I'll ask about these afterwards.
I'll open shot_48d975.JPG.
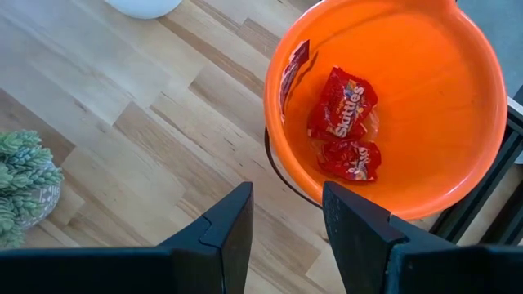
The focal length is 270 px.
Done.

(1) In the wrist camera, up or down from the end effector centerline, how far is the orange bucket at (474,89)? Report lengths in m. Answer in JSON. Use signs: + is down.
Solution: {"down_m": -0.027}
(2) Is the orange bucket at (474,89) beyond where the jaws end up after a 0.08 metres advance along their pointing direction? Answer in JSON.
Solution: {"value": true}
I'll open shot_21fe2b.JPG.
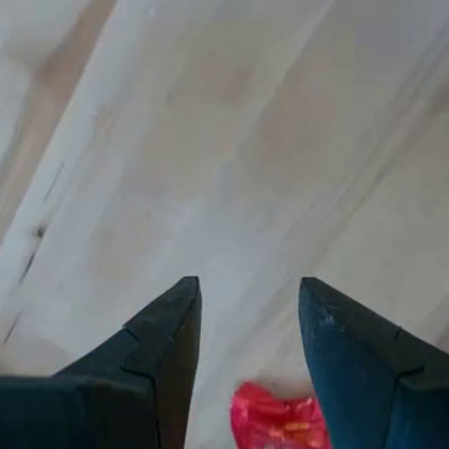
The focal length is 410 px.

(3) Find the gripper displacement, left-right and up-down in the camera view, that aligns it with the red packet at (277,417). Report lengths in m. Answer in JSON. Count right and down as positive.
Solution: {"right_m": 0.024, "down_m": 0.126}
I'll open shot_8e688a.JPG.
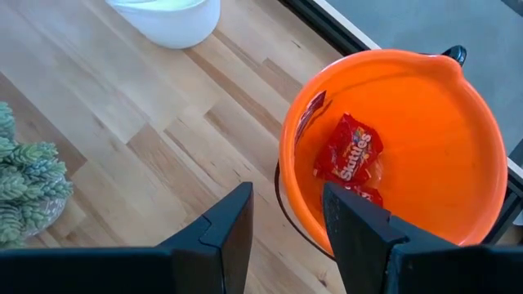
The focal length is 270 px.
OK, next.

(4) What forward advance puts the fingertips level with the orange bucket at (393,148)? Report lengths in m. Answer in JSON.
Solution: {"value_m": 0.186}
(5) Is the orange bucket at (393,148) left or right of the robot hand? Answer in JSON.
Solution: {"value": "right"}
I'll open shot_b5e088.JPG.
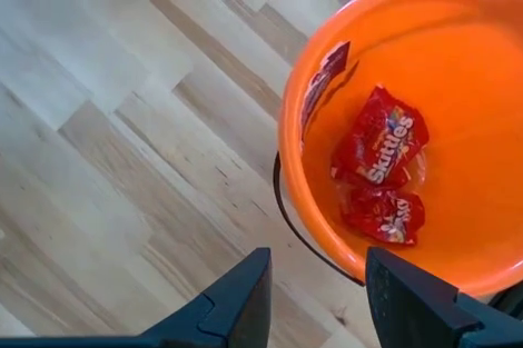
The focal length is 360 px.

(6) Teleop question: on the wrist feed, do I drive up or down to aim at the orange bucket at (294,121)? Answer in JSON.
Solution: {"value": "up"}
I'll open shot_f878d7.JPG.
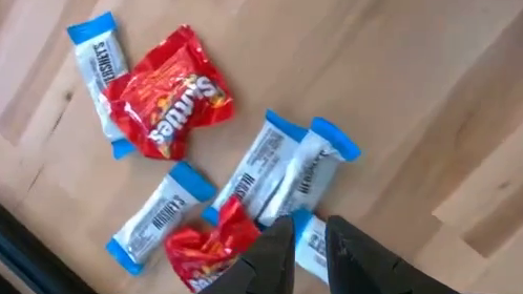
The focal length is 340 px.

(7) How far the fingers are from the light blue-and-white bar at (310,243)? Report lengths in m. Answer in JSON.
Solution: {"value_m": 0.106}
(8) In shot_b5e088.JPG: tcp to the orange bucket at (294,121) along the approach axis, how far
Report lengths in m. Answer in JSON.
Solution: {"value_m": 0.086}
